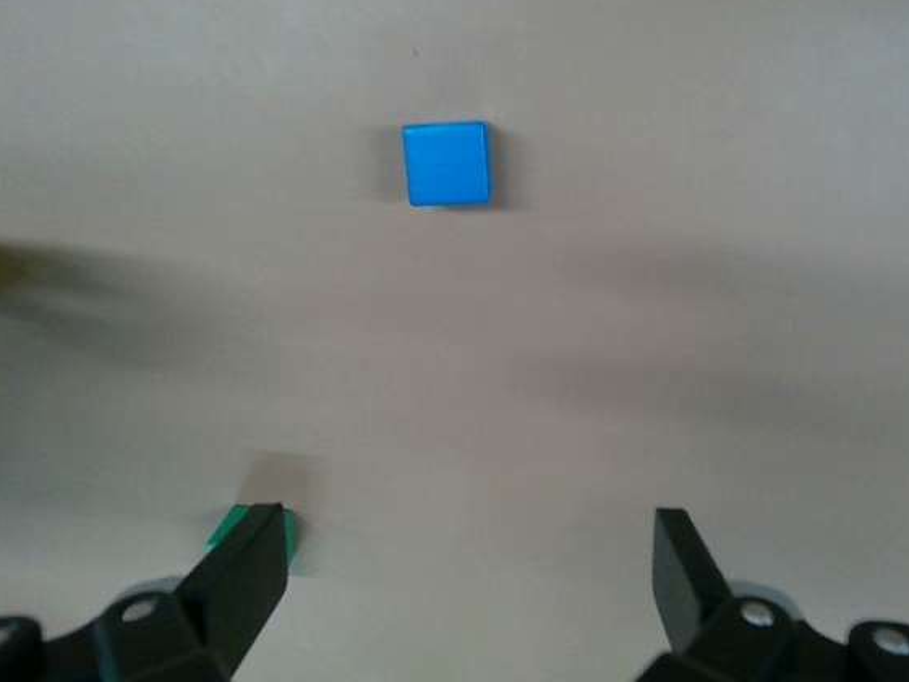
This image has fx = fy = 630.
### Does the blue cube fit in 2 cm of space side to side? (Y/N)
N

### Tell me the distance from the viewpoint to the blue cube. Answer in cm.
38.3

